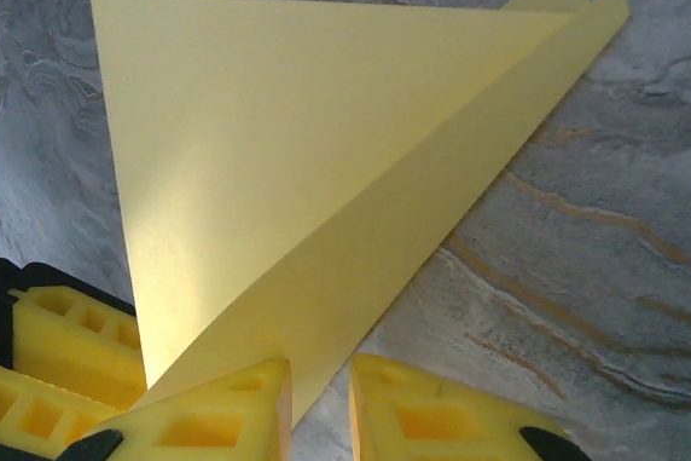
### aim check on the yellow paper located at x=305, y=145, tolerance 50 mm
yep

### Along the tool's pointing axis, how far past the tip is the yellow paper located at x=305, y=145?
approximately 3.7 cm

